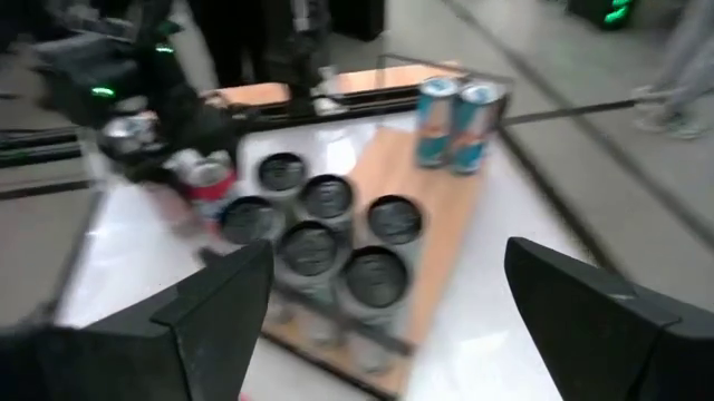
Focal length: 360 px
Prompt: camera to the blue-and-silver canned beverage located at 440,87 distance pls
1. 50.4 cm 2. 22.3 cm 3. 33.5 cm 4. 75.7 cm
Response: 1

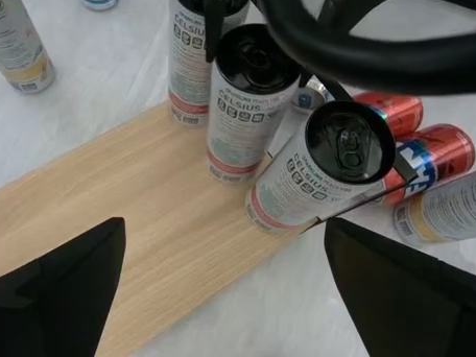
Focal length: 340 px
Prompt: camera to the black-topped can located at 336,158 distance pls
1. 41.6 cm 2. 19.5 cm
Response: 2

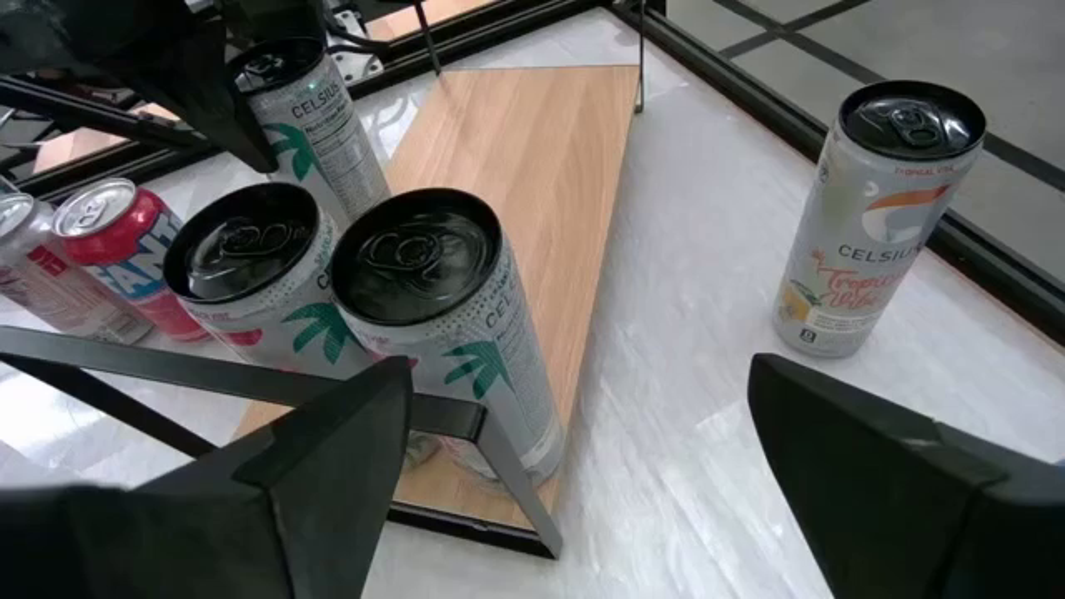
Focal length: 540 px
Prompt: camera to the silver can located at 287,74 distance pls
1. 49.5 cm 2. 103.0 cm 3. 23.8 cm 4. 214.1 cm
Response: 3

